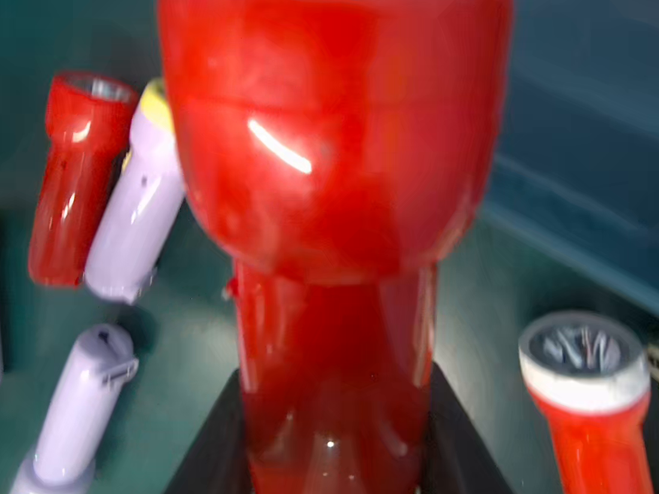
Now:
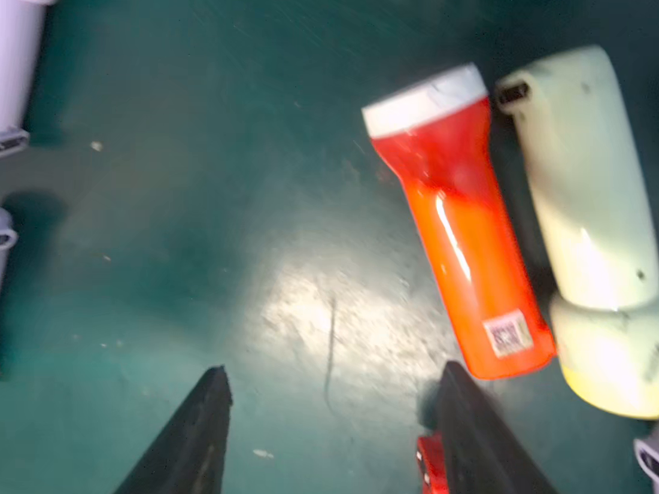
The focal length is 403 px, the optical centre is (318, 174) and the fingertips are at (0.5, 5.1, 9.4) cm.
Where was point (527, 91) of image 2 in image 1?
out of view
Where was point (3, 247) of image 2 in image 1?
[126, 376]
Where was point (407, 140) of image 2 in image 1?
[578, 416]
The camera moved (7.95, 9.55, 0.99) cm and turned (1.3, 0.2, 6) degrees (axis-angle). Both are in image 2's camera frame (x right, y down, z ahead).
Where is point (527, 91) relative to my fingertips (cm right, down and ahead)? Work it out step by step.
Match in image 1: out of view, so can't triangulate
Estimated depth ≈ 15.3 cm
Right of the camera ≈ 7.9 cm
Down from the camera ≈ -2.9 cm
Offset = (right, down, depth) - fingertips = (7.9, -2.9, 15.3) - (0.5, 5.1, 9.4) = (7.4, -8.0, 5.9) cm
Between the fingers? no
